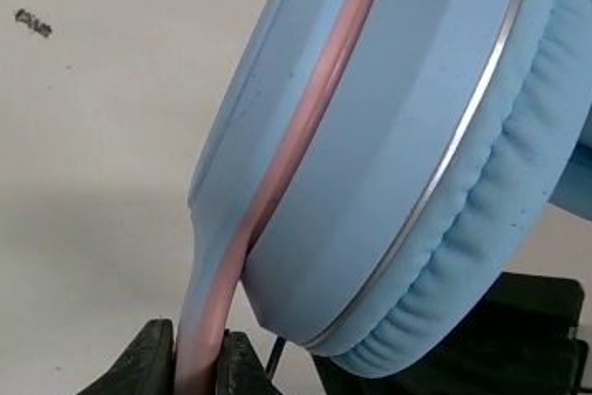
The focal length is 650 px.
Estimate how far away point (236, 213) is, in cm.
11.0
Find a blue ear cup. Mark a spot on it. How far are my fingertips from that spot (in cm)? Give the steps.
Where the fingertips would meet: at (197, 339), depth ≈ 14.9 cm
Blue ear cup: at (431, 168), depth ≈ 9.5 cm
Ahead = object depth − fingertip depth = 9.5 − 14.9 = -5.4 cm
Right of the fingertips ≈ 3.7 cm
Down from the fingertips ≈ -3.1 cm
Distance = √(ahead² + right² + down²) = √((-5.4)² + 3.7² + (-3.1)²) = 7.2 cm
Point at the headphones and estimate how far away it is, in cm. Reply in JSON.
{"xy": [513, 57], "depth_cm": 9.3}
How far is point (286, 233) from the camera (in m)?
0.107
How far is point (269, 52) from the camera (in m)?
0.107
